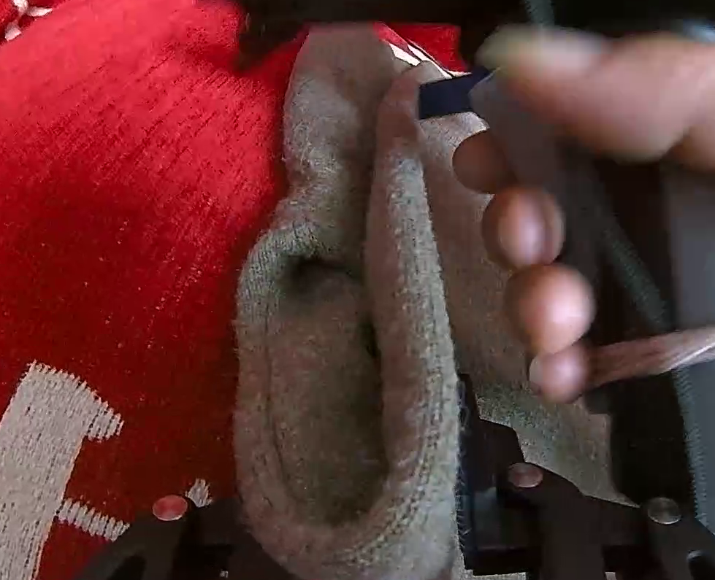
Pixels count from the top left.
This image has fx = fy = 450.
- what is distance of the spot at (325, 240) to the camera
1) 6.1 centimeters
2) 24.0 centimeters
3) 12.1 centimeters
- 3
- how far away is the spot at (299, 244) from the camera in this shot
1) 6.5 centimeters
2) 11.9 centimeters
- 2
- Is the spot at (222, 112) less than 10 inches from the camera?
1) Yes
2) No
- 1
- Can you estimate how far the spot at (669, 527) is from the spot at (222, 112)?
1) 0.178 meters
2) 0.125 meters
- 1
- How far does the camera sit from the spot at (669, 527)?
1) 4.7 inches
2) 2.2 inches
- 2
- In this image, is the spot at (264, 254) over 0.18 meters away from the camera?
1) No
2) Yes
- 1
